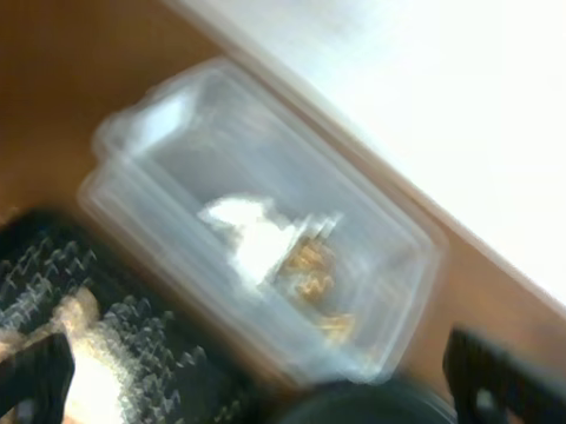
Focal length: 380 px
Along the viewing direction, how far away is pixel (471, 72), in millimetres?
506
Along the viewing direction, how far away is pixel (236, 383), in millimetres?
359
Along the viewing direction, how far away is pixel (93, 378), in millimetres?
303
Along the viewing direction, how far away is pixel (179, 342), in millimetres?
353
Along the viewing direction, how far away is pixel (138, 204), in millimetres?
395
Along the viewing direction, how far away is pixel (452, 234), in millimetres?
609
